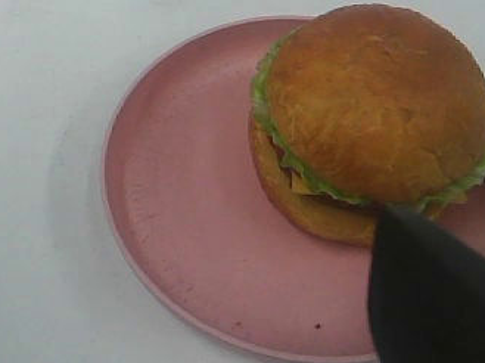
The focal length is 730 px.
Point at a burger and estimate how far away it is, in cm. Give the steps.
Pixel: (370, 123)
Edges: (255, 168), (483, 73)
Span in pixels = sqrt((483 - 255)^2 + (168 - 73)^2) = 247 px
Real span: about 12.0 cm
Depth = focal length * real span / span in pixels = 730 * 12.0 / 247 = 35.5 cm
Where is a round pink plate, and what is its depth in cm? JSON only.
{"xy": [179, 196], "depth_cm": 40.8}
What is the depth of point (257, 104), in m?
0.37
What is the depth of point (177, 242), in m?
0.39
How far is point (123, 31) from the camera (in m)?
0.50
